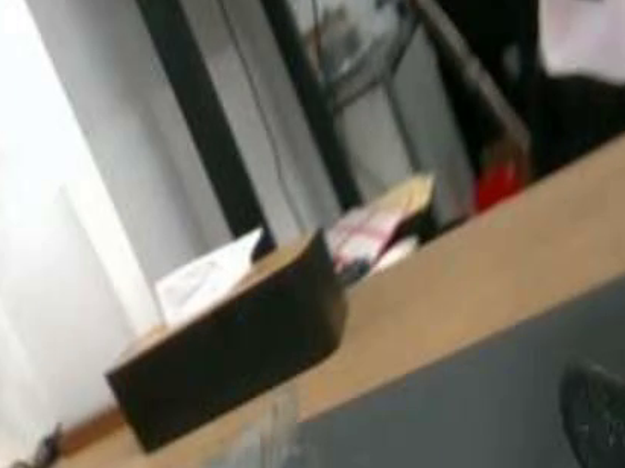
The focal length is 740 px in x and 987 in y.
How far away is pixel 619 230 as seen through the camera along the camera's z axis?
23.03 inches

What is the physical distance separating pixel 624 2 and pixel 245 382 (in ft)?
1.767

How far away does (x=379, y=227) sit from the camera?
1.356m

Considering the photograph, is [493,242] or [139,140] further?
[139,140]

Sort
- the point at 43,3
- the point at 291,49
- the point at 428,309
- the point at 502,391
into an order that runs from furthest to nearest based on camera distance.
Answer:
the point at 291,49 > the point at 43,3 > the point at 428,309 > the point at 502,391

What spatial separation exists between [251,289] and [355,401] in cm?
14.7

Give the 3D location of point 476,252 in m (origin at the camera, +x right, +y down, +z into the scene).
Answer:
(0.145, 0.015, 0.709)

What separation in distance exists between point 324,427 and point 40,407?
54.2cm

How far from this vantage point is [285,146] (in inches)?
52.40

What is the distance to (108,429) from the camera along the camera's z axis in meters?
0.871

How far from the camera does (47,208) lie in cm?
88.0

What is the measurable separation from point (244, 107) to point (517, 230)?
1.987 feet

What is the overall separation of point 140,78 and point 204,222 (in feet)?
0.572

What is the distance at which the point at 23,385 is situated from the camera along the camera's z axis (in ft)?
3.109

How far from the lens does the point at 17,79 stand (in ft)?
2.790

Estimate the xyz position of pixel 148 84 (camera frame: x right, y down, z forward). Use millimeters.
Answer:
(-231, -155, 1024)

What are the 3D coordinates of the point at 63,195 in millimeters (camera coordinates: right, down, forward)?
(-304, -36, 871)

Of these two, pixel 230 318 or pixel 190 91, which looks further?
pixel 190 91

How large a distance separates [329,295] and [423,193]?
66.0 cm

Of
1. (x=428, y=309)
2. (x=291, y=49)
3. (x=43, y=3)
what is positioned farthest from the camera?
(x=291, y=49)

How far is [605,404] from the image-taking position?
11.4 cm

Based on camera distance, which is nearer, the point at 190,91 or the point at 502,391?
the point at 502,391

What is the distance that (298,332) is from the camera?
68.4 cm
